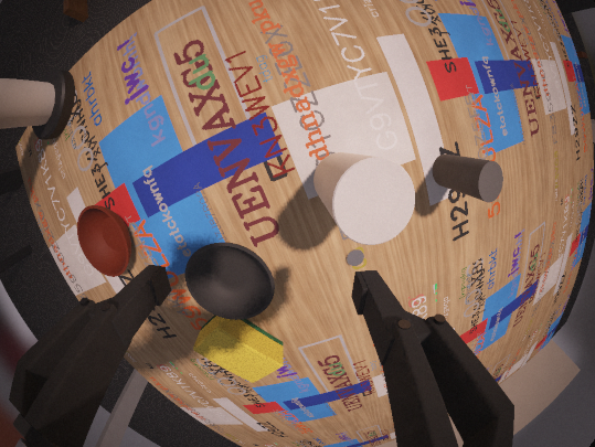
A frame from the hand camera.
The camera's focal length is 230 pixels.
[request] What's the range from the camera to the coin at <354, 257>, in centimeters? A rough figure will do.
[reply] 22 cm
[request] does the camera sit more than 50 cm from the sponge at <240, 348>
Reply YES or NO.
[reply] NO
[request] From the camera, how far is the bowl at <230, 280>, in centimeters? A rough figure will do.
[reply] 22 cm
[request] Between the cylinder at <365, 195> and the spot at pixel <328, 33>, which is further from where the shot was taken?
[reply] the spot at pixel <328, 33>
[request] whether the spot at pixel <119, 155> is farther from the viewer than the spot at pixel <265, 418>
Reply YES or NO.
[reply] NO
